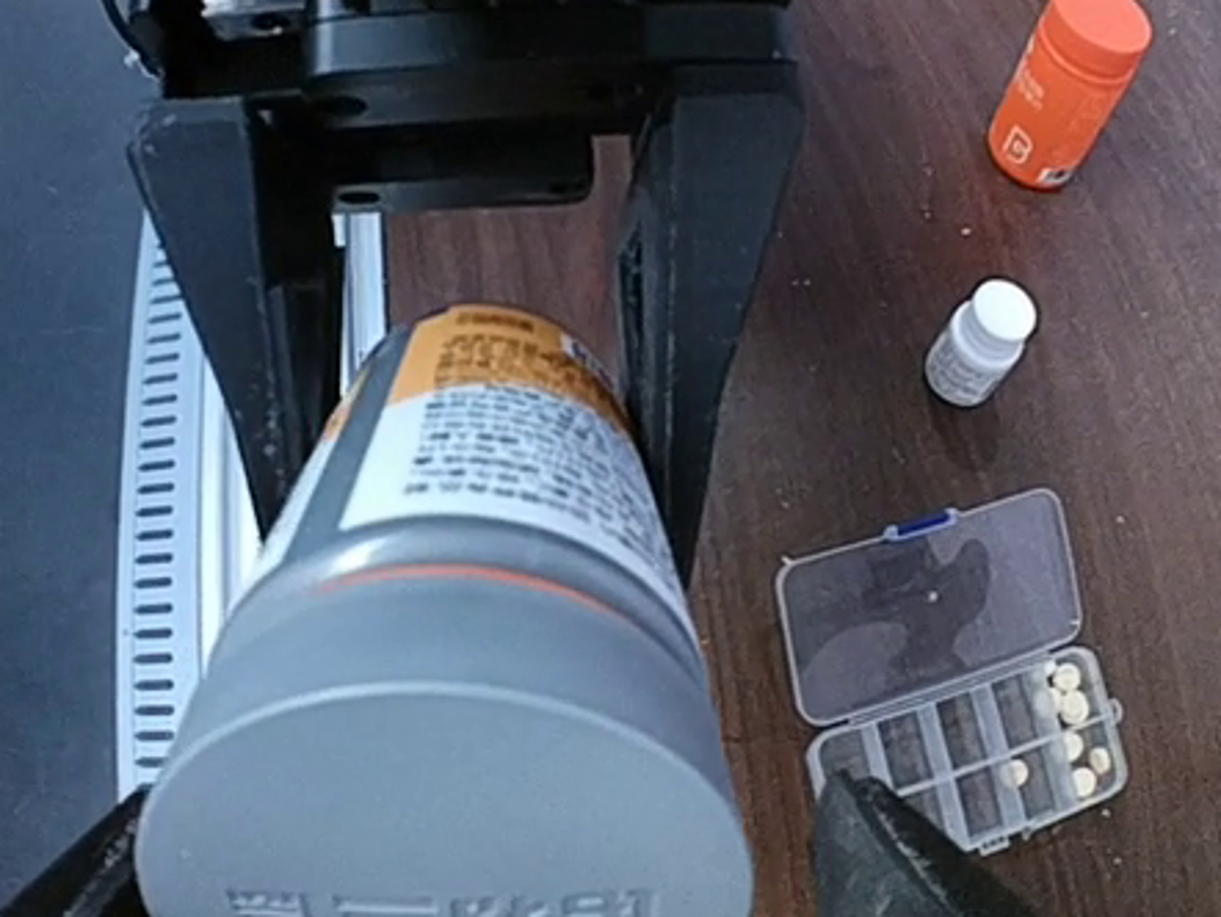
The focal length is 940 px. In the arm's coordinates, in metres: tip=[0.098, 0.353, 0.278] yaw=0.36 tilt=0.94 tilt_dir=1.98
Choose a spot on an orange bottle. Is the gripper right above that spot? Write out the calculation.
Orange bottle: pixel (1095, 31)
Where the gripper would land: (506, 842)
Gap right in the image ~ 0.261 m
Gap up in the image ~ 0.290 m
Image right, in the arm's axes = (cos(yaw), sin(yaw)) = (cos(0.36), sin(0.36)) = (0.936, 0.352)
Image up, in the arm's axes = (-sin(yaw), cos(yaw)) = (-0.352, 0.936)
Move = gap right * image right + gap up * image up = 0.261 * (0.936, 0.352) + 0.290 * (-0.352, 0.936) = (0.142, 0.363) m
New position = tip + move = (0.098, 0.353) + (0.142, 0.363) = (0.240, 0.716) m
Length of the move = sqrt(0.142**2 + 0.363**2) = 0.390 m
Lined up (within 0.02 m)? 0.390 >= 0.02, so no
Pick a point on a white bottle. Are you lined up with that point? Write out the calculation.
White bottle: pixel (979, 349)
Where the gripper would land: (506, 842)
Gap right in the image ~ 0.182 m
Gap up in the image ~ 0.170 m
Image right, in the arm's axes = (cos(yaw), sin(yaw)) = (cos(0.36), sin(0.36)) = (0.936, 0.352)
Image up, in the arm's axes = (-sin(yaw), cos(yaw)) = (-0.352, 0.936)
Move = gap right * image right + gap up * image up = 0.182 * (0.936, 0.352) + 0.170 * (-0.352, 0.936) = (0.111, 0.223) m
New position = tip + move = (0.098, 0.353) + (0.111, 0.223) = (0.209, 0.576) m
Length of the move = sqrt(0.111**2 + 0.223**2) = 0.249 m
Lined up (within 0.02 m)? 0.249 >= 0.02, so no
